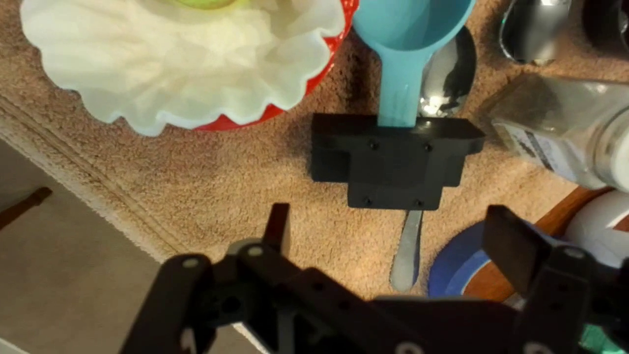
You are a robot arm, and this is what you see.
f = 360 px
Give a pixel on the black block, and its distance along the optical axis in centimeters.
(x=395, y=162), 20.2 centimeters
How far from the camera would you say the surface at (x=172, y=16) is?
19.5 centimeters.
